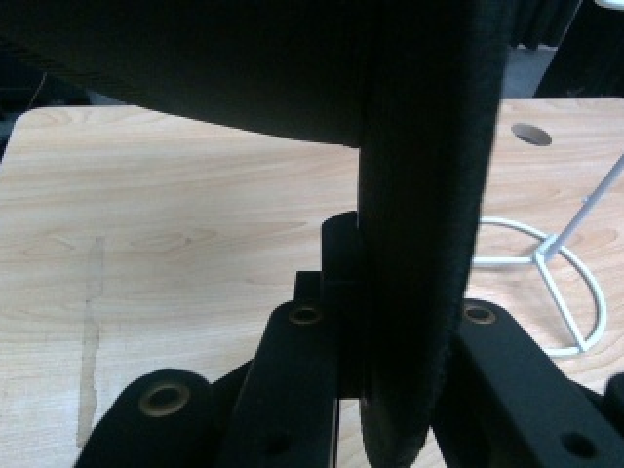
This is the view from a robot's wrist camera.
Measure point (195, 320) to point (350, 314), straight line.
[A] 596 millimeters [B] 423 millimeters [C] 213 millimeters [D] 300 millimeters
C
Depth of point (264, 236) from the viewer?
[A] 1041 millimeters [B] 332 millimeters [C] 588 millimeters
B
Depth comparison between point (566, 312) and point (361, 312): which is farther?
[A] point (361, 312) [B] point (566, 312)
B
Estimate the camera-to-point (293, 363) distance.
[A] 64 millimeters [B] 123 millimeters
A
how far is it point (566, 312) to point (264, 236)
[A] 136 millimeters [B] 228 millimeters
B
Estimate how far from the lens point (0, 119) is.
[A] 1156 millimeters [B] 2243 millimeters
A
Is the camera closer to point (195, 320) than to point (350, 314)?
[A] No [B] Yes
A
